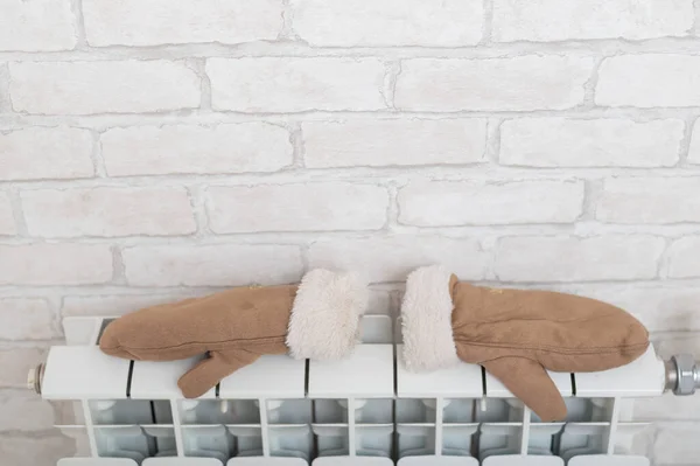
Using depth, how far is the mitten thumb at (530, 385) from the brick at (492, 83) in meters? 0.289 m
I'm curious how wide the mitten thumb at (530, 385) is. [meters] 0.037 m
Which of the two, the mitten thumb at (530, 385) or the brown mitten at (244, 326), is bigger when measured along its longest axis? The brown mitten
